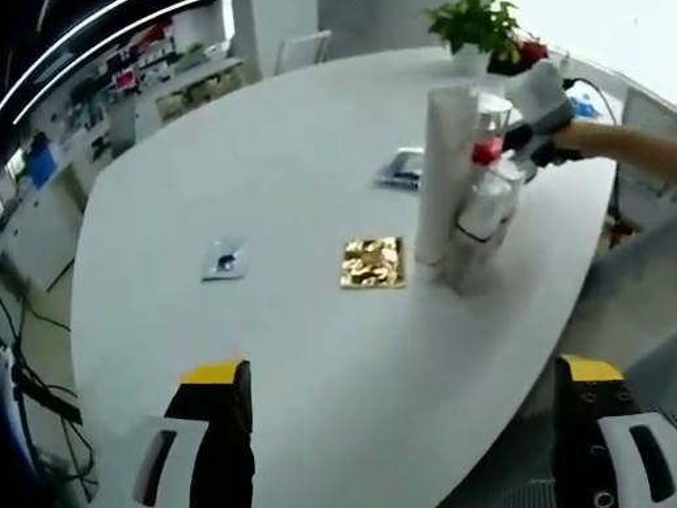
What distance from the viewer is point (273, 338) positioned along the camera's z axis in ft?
0.808

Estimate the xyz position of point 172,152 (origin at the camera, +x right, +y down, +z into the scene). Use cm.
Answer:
(-43.8, -24.4, 58.3)

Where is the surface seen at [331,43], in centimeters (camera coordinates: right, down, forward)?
(-20.4, -236.5, 250.9)

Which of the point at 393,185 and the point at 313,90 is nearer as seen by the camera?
the point at 393,185

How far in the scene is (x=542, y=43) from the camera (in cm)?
83.0

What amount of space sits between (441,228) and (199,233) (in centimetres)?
31.8

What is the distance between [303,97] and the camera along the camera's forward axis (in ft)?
2.203

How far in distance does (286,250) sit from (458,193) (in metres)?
0.200

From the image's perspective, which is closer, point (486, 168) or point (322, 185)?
point (486, 168)

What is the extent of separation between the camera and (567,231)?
269mm

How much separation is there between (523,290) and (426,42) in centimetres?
259.1

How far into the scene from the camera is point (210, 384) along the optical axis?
83mm

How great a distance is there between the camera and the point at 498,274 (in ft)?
0.824

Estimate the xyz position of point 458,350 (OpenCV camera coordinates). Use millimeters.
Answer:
(100, 84, 211)

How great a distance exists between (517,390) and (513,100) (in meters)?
0.298

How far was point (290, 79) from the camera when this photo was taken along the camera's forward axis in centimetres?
85.9

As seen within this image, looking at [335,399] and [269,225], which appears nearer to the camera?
[335,399]

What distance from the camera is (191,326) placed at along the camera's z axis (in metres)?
0.264

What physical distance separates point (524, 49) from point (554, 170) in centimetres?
105.6

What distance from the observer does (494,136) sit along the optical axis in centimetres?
17.7

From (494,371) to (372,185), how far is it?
10.85 inches

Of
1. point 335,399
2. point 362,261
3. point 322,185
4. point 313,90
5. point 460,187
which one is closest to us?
point 460,187

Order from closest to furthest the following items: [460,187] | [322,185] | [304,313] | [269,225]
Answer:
[460,187] < [304,313] < [269,225] < [322,185]
